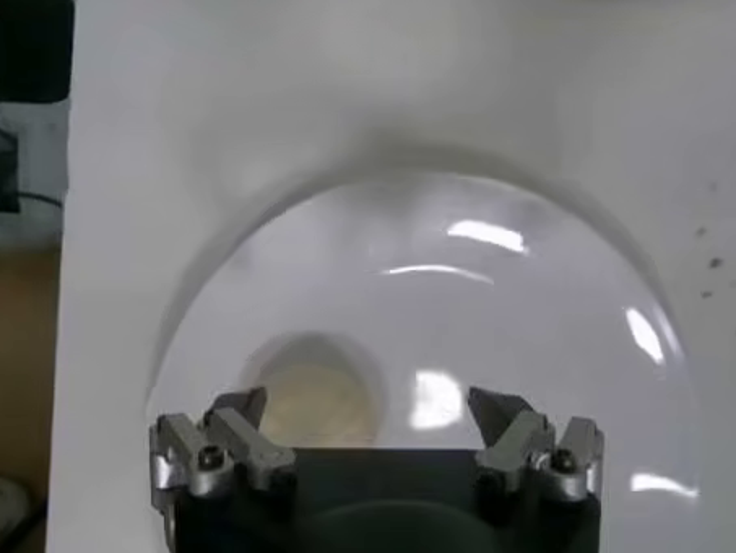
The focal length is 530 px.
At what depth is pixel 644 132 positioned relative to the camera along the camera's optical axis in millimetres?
343

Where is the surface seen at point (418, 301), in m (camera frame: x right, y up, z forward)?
(0.030, -0.015, 0.324)

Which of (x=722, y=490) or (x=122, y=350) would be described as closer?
(x=122, y=350)

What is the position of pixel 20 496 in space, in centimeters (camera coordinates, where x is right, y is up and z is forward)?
(-67.3, -42.5, 99.3)

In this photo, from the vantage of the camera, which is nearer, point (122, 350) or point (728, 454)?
point (122, 350)

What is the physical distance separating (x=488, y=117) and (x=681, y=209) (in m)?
0.137

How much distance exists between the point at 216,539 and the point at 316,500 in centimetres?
2.8

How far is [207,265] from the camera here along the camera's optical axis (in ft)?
1.036

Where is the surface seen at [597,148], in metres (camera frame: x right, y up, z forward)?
(0.144, 0.080, 0.340)

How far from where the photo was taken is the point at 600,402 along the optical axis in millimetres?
334

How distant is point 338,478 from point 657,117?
314mm

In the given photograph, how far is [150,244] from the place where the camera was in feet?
1.025

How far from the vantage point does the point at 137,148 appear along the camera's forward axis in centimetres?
31.2

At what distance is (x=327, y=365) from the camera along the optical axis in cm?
31.9

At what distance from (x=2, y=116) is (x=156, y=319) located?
673 millimetres

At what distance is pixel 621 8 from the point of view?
0.341 m

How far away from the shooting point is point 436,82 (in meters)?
0.330

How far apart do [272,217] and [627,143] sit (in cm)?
22.9

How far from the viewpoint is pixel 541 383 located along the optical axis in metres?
0.332

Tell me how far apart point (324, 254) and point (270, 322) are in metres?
0.051
